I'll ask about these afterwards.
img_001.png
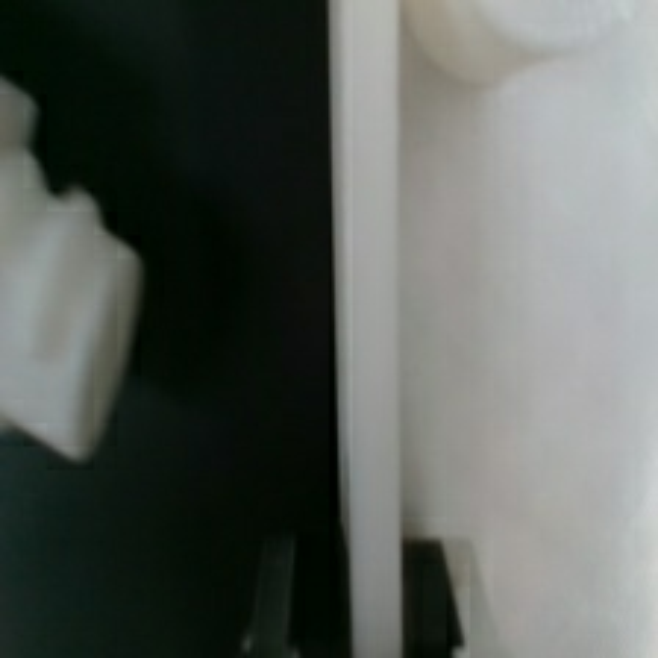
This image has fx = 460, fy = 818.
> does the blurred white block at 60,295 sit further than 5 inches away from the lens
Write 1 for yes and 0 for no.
0
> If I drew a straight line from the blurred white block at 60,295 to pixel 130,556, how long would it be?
Around 1.5 inches.
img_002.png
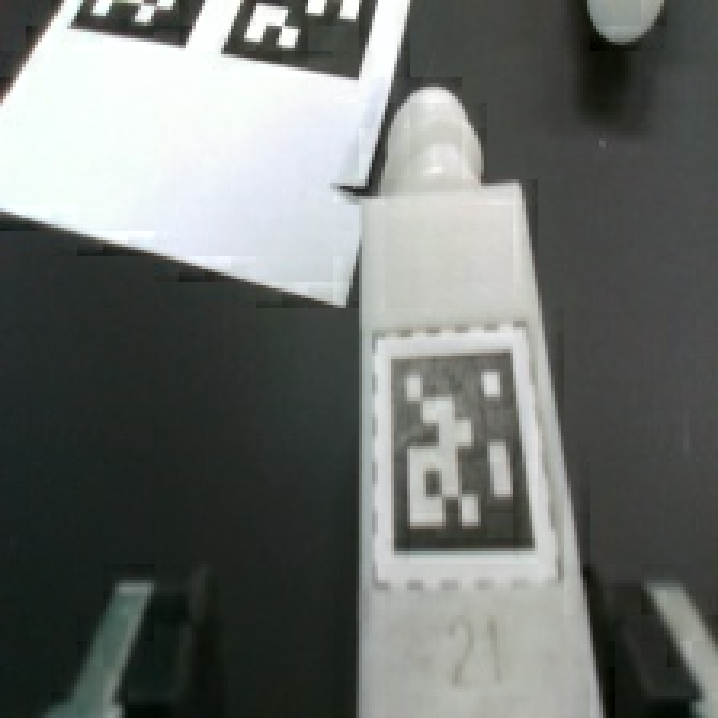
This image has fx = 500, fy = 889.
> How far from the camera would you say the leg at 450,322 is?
Around 3.4 inches.
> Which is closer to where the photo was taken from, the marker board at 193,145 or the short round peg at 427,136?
The short round peg.
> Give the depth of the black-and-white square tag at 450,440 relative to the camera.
Around 3.0 inches.
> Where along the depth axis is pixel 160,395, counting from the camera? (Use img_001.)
Around 3.5 inches.
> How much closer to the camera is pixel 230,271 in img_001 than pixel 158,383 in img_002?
1.5 inches.
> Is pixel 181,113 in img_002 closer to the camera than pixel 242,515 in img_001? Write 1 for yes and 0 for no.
0
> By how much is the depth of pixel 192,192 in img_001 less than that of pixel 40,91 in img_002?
3.5 inches.
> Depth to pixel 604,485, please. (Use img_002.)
Around 4.1 inches.
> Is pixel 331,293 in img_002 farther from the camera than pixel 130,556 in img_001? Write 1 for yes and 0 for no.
1
